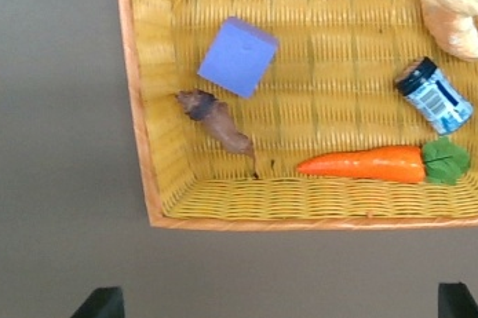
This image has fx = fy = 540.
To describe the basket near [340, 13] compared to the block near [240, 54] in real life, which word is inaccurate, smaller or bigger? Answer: Smaller
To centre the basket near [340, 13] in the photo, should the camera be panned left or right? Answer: Right
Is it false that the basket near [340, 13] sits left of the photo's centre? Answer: Yes
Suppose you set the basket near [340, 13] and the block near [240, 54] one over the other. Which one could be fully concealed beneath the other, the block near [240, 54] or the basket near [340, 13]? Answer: The block
